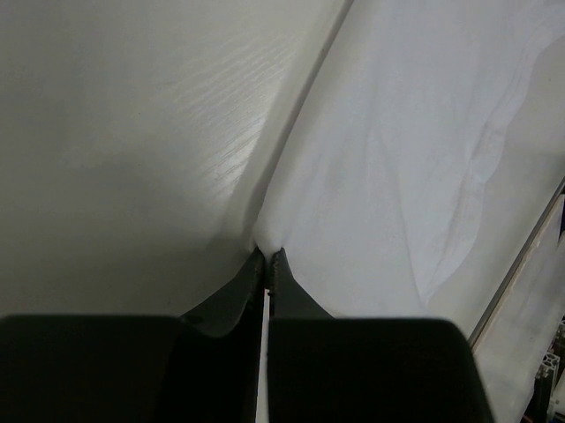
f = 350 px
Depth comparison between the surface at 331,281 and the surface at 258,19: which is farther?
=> the surface at 331,281
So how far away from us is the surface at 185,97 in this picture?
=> 11.3 cm
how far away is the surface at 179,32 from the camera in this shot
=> 10.7 cm
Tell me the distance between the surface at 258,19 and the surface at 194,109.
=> 4.0 cm
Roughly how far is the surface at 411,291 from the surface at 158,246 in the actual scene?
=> 20.0 cm
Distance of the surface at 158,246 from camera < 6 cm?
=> no
